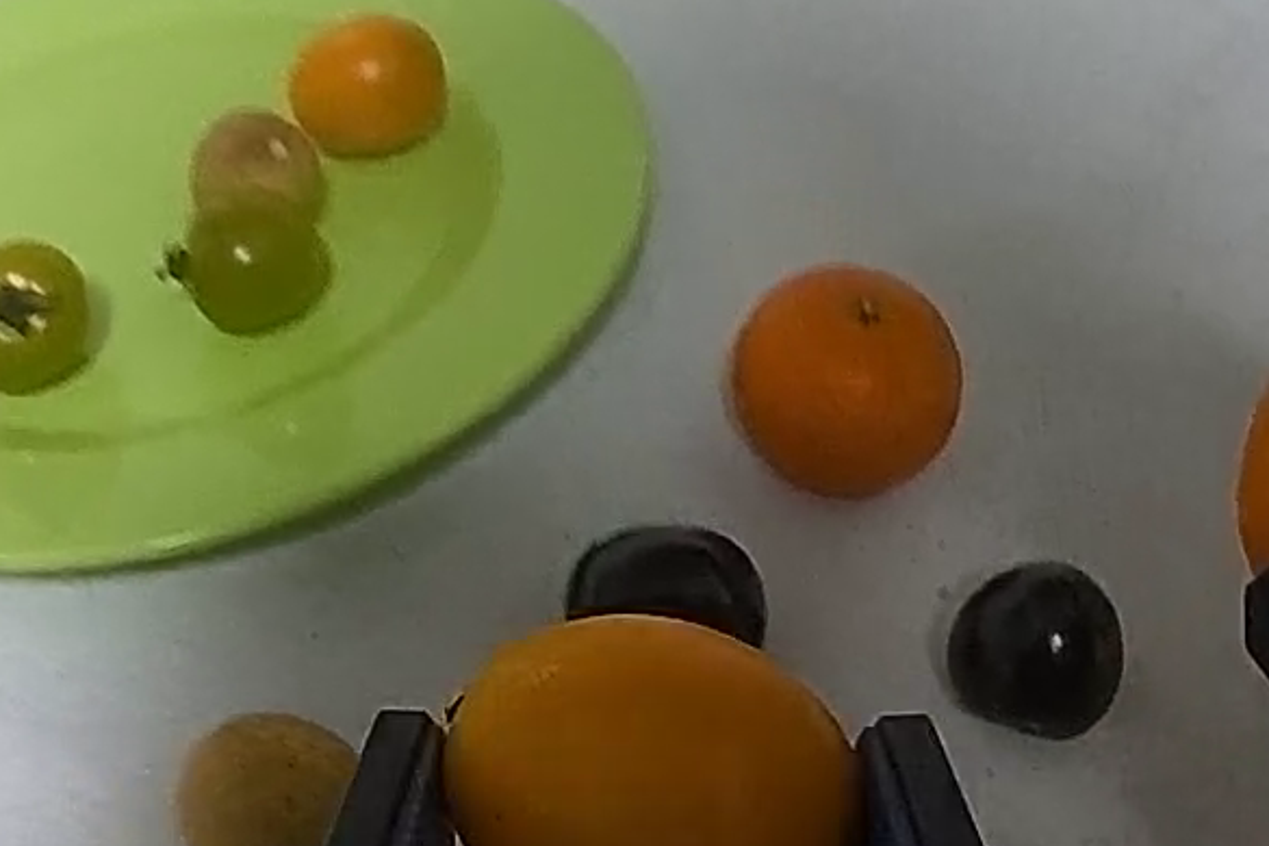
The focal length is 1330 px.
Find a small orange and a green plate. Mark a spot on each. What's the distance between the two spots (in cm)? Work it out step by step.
Small orange: pixel (840, 374), depth: about 22.0 cm
Green plate: pixel (57, 109), depth: about 30.9 cm
Offset in the image plane: about 19.5 cm
Depth offset = 30.9 - 22.0 = 8.9 cm
Total distance = sqrt(offset in the image plane^2 + depth offset^2) = sqrt(19.5^2 + 8.9^2) = 21.4 cm
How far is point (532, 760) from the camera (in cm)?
11.0
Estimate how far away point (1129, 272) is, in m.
0.287
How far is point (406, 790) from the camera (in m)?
0.109
